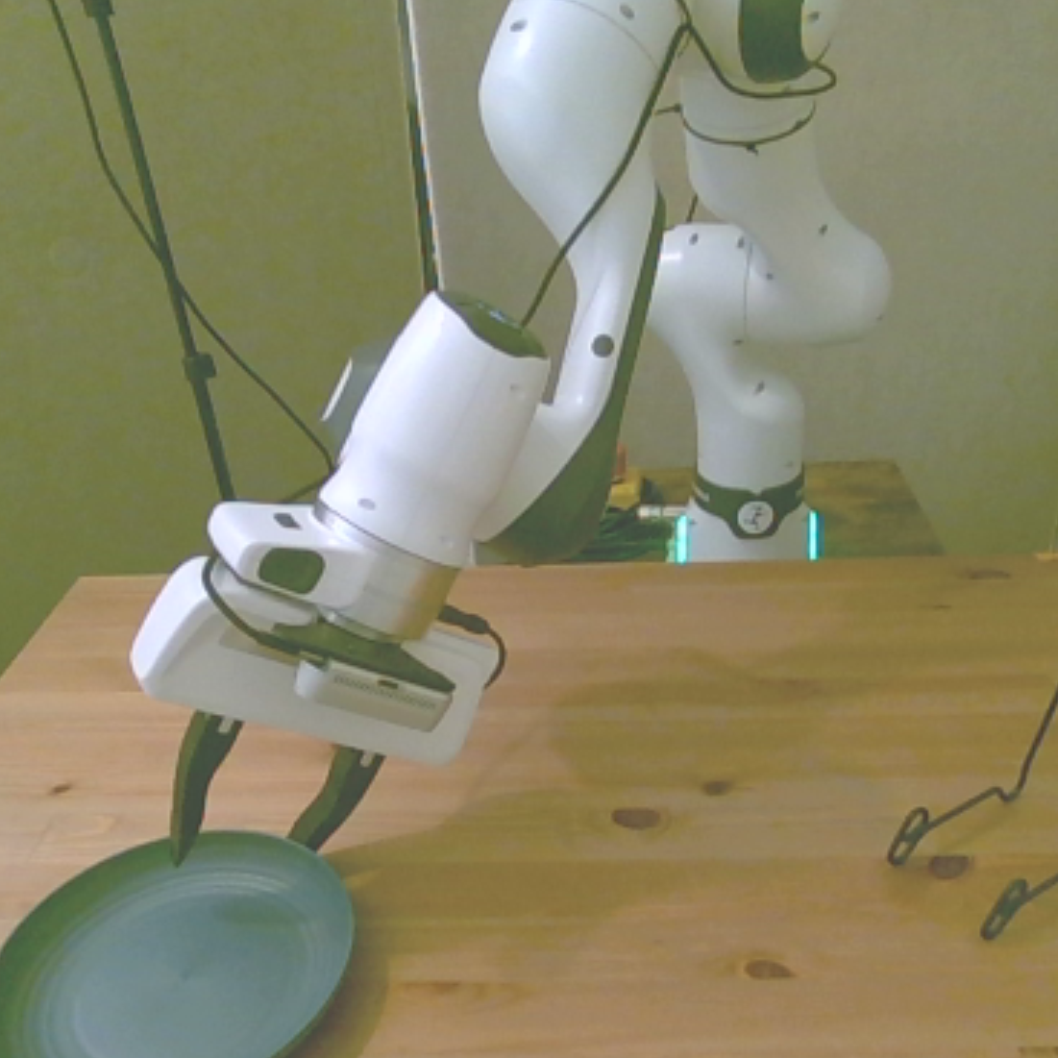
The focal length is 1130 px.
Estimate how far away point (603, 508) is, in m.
0.696
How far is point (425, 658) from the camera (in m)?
0.652
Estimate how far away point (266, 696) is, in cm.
60.7
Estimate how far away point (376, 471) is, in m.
0.583
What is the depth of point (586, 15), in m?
0.660
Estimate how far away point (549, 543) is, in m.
0.689
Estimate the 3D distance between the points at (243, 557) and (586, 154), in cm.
32.4
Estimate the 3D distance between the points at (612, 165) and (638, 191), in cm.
2.2
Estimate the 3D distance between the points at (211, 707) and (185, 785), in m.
0.051
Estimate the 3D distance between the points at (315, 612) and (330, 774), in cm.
11.9
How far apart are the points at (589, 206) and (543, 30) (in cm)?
10.0
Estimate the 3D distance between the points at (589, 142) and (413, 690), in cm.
34.0
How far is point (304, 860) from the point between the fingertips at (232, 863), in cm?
4.1
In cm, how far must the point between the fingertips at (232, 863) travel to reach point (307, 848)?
4.3
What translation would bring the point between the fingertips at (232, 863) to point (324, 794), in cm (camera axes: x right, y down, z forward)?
5.1, -3.9, 1.2
